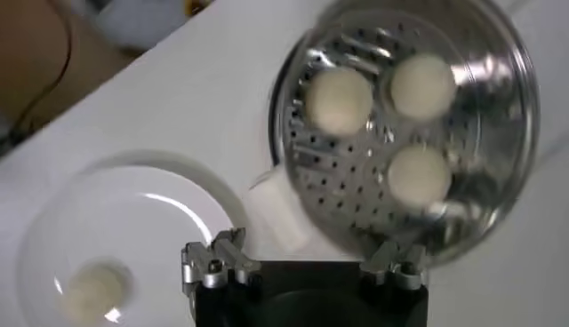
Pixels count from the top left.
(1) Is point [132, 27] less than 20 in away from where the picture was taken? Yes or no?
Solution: no
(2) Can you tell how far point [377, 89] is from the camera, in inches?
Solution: 14
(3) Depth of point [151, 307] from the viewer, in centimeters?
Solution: 47
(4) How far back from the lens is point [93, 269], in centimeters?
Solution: 44
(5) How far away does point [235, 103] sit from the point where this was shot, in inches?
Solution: 18
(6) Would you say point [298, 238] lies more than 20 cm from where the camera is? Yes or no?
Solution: yes
